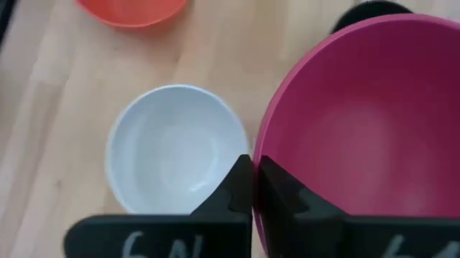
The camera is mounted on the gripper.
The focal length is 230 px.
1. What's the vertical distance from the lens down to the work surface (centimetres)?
33
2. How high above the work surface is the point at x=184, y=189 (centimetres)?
3
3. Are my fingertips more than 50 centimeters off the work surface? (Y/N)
N
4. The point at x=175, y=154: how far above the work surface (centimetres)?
2
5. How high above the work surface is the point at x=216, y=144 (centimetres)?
3
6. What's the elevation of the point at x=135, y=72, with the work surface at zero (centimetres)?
0
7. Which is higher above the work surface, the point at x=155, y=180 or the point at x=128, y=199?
point at x=128, y=199
